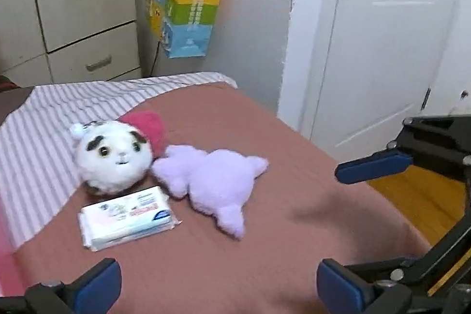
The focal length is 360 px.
> Would nudging the lilac plush toy at x=217, y=179 rightward in the camera's view give it more room from the white cat-face plush at x=113, y=155?
yes
> Along the camera's left-right direction, which way would the lilac plush toy at x=217, y=179 have to move to get farther from the white cat-face plush at x=113, y=155: right or left?
right
